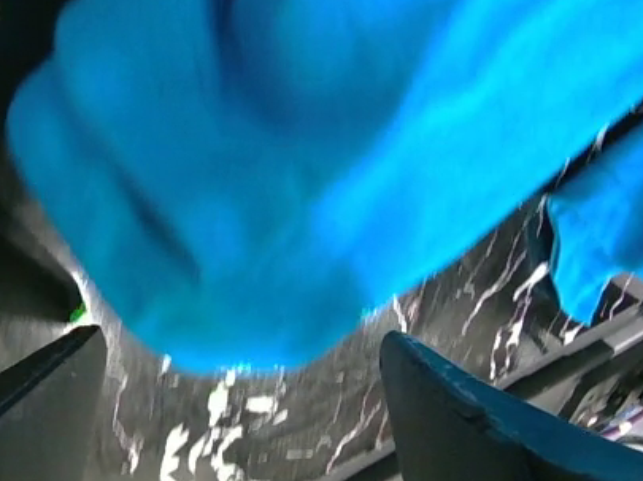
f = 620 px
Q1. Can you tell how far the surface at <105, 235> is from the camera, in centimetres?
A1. 10.6 cm

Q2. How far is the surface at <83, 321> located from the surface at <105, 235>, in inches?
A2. 2.0 in

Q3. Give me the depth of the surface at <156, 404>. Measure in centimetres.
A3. 18.2 cm

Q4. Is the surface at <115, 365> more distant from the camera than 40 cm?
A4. no

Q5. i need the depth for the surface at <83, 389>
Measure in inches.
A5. 5.0 in

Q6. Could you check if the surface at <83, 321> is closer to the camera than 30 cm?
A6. yes

